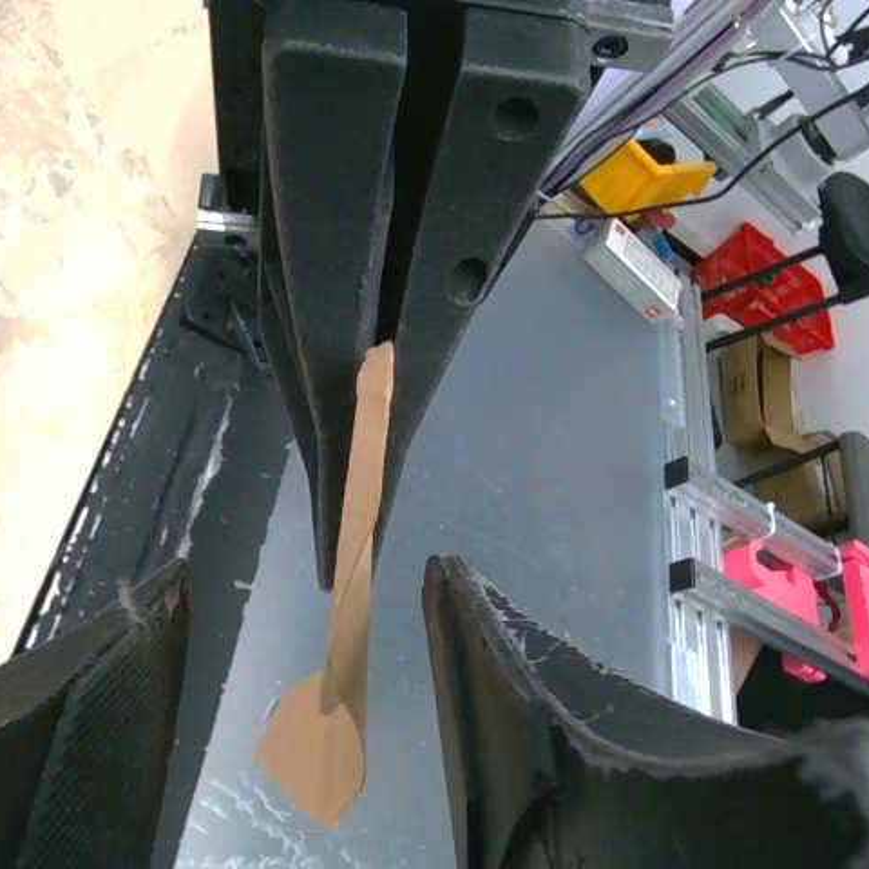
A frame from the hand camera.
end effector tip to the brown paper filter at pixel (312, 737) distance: 1.8 in
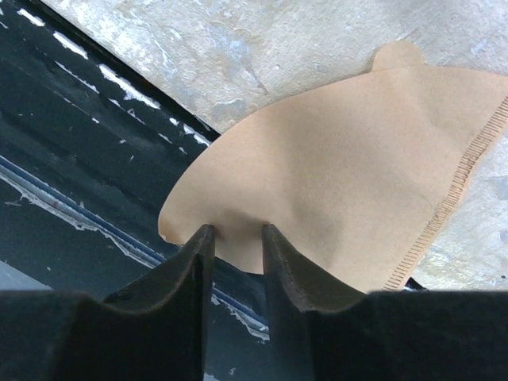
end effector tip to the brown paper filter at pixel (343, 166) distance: 2.0 in
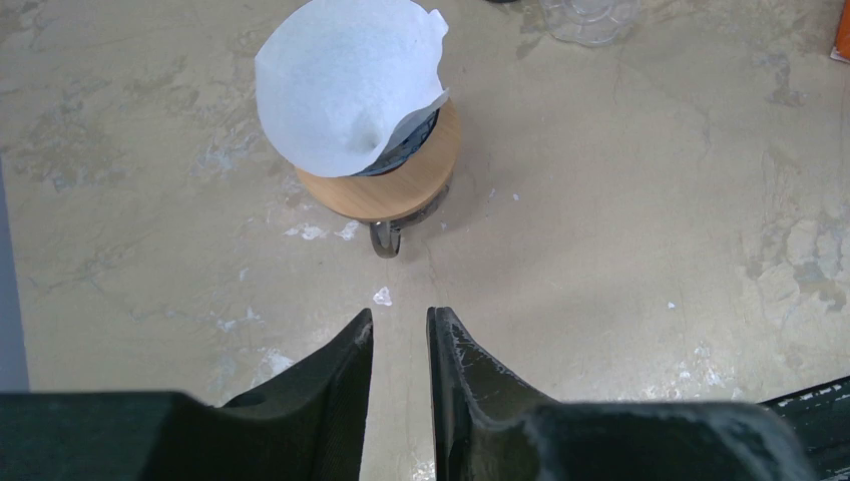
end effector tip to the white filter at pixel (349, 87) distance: 7.3 in
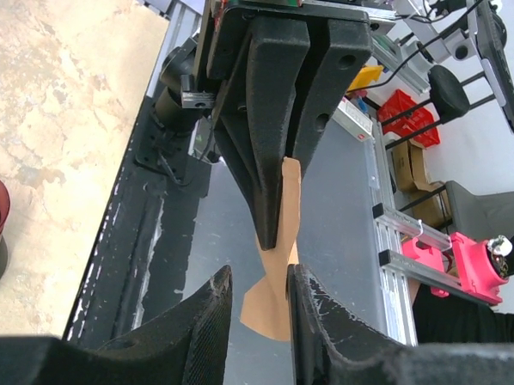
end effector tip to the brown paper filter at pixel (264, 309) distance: 2.9 in
